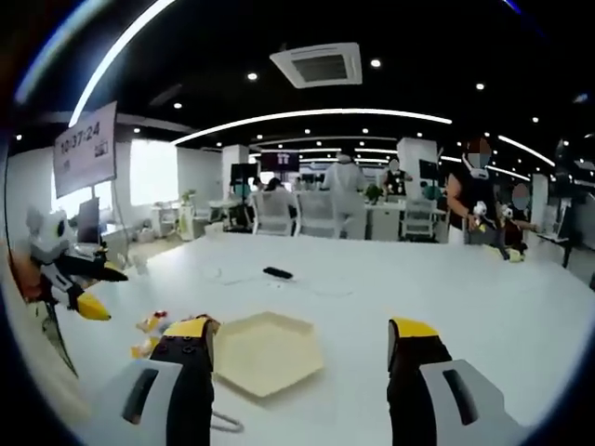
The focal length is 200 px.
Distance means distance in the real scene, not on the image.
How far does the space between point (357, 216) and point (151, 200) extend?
4.841 meters

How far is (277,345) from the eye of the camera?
344mm

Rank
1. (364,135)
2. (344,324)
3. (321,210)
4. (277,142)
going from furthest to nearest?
(277,142) > (364,135) > (321,210) > (344,324)

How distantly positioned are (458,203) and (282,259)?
3.855 feet

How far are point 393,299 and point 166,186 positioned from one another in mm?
5698

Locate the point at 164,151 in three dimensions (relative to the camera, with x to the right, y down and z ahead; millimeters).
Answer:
(-3763, -2166, 4138)

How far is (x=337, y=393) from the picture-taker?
0.230 metres

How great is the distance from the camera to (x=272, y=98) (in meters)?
3.252

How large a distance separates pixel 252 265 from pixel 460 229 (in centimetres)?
129.8

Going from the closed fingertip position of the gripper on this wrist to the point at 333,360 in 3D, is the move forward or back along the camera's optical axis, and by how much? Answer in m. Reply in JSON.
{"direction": "forward", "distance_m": 0.176}

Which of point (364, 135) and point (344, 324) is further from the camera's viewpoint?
point (364, 135)

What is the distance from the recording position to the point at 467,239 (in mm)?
925

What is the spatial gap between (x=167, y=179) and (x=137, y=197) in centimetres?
109.6

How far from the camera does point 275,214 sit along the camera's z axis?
228.6cm

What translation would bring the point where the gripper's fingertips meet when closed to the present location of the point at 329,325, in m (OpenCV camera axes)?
(0.054, 0.162, 0.282)

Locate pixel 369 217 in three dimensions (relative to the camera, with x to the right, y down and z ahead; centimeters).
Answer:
(99.4, -18.3, 273.4)

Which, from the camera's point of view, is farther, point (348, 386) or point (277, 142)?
point (277, 142)

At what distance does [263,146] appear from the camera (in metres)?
5.597

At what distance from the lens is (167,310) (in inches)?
16.43

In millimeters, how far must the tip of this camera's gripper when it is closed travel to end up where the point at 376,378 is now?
262

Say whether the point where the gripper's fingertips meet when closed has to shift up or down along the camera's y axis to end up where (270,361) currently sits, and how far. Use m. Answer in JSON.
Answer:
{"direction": "down", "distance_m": 0.185}

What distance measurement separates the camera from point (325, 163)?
4.683 metres

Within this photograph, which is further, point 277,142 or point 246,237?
point 277,142

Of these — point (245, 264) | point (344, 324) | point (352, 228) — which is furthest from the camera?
point (352, 228)

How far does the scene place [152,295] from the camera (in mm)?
472

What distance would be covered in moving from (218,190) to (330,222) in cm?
513.2

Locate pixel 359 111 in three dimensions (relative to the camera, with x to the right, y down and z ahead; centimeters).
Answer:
(116.3, -236.7, 328.9)
